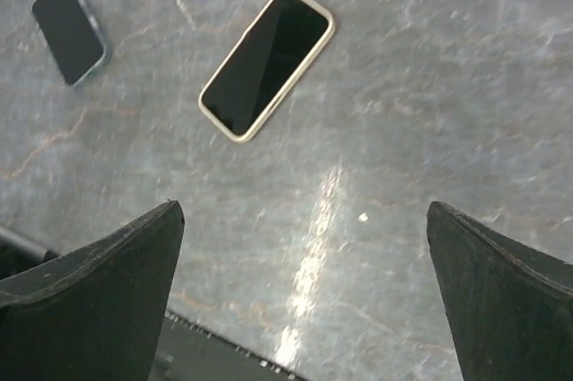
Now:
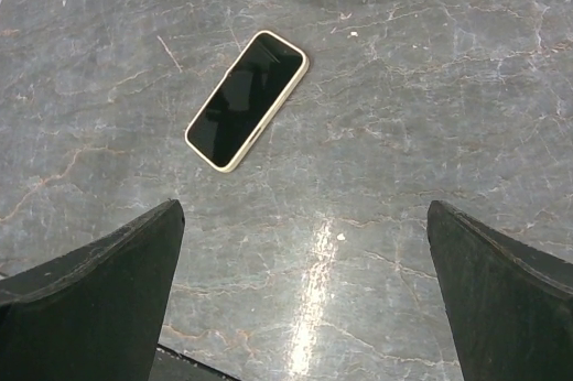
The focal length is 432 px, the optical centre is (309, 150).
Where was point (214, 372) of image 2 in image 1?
[227, 344]
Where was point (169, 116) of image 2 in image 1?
[181, 76]
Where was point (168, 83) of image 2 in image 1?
[180, 40]
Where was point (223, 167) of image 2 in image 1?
[239, 137]
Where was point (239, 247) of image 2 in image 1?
[255, 220]
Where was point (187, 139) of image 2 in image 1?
[201, 103]
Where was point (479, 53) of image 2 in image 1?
[527, 26]
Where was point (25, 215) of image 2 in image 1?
[33, 172]
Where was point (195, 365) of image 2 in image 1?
[208, 335]
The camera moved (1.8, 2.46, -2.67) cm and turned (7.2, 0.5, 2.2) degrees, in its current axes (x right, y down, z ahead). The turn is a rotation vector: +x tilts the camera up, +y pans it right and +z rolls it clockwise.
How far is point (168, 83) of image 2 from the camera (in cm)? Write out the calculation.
Same point in image 1: (180, 40)
Lens distortion: small
Corrected for the turn = (180, 40) rotated by (-7.2, -0.5, -2.2) degrees = (176, 101)
Disparity in y = 101 - 83 = 18 px
Pixels from centre = 101 - 150 = -49 px
Depth = (focal length * move down - pixels from centre * move ahead) / disparity = (432 * 2.46 - (-49) * (-2.67)) / 18 = (1062.72 - 130.83) / 18 = 931.89 / 18 = 51.8 cm
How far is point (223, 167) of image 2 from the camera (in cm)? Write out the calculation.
Same point in image 1: (239, 137)
Lens distortion: small
Corrected for the turn = (239, 137) rotated by (-7.2, -0.5, -2.2) degrees = (235, 194)
Disparity in y = 194 - 167 = 27 px
Pixels from centre = 194 - 150 = 44 px
Depth = (focal length * move down - pixels from centre * move ahead) / disparity = (432 * 2.46 - 44 * (-2.67)) / 27 = (1062.72 - (-117.48)) / 27 = 1180.2 / 27 = 43.7 cm
